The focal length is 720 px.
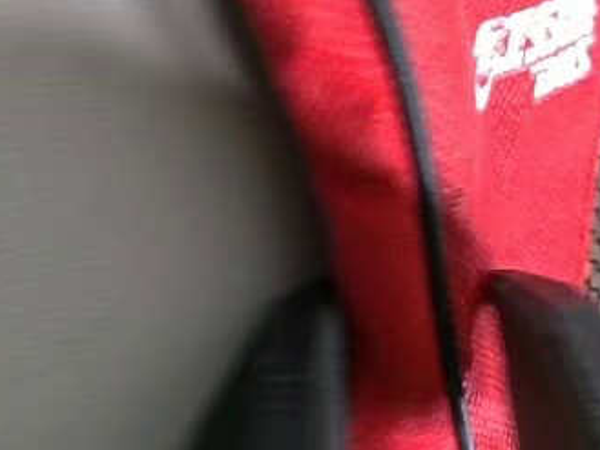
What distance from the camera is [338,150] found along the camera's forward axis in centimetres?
8.3

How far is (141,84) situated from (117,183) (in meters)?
0.01

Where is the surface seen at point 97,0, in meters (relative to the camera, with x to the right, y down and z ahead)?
(-0.021, -0.023, 0.075)

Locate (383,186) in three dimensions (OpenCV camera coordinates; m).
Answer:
(0.010, -0.004, 0.084)

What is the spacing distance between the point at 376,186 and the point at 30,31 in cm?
4.1

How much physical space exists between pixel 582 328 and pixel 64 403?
2.33 inches

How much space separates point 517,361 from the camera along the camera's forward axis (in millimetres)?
86

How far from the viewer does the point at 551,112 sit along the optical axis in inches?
5.30

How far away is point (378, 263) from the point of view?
89 mm

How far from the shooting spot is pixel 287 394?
0.243 ft

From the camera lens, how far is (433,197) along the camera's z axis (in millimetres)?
87

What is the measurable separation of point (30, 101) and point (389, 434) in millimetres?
64

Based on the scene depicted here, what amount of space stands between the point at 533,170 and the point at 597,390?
7.0 centimetres

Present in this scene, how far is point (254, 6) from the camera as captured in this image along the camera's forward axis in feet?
0.25

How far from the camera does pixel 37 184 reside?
0.245 ft

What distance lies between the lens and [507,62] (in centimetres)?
11.9

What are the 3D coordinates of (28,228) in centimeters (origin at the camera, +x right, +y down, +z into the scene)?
(-2.8, 0.0, 7.5)

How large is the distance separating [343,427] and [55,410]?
0.03m
